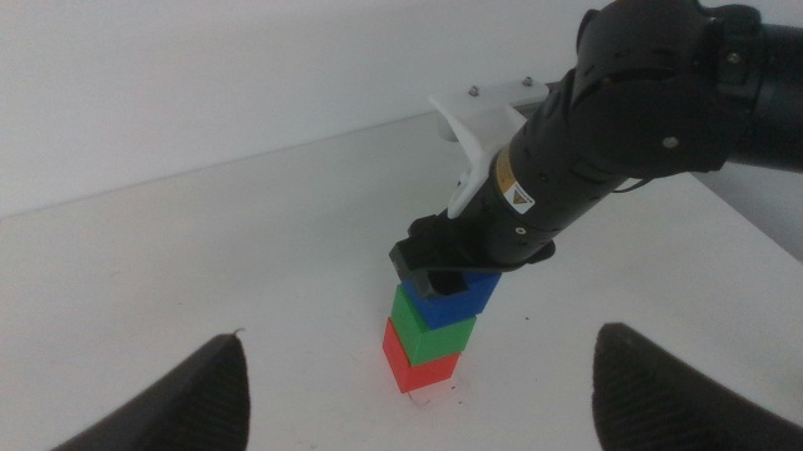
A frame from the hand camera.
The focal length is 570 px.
To bring the tool in line with the white bracket at column 471, row 130, nudge it right.
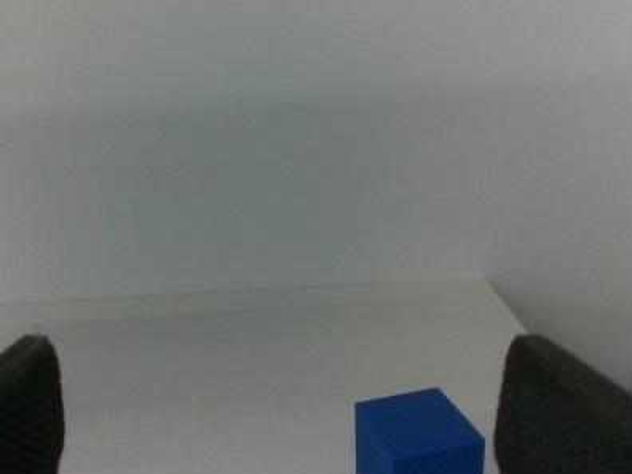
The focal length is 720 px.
To bring the tool in line with the blue cube, nudge it right.
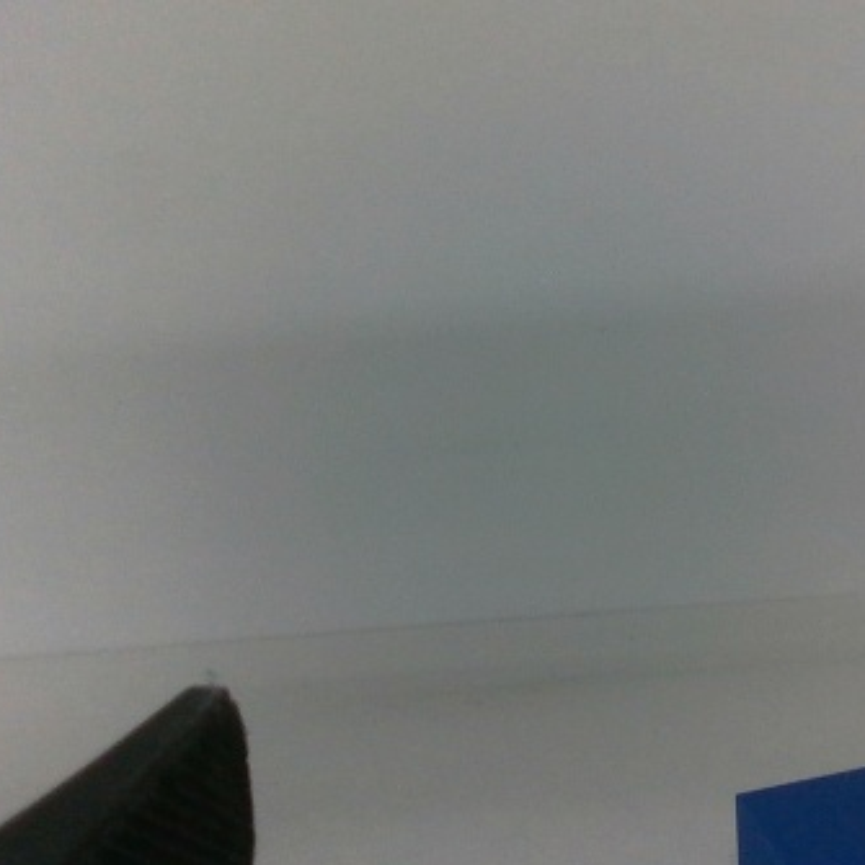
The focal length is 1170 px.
To bring the tool in line with the blue cube, nudge it right.
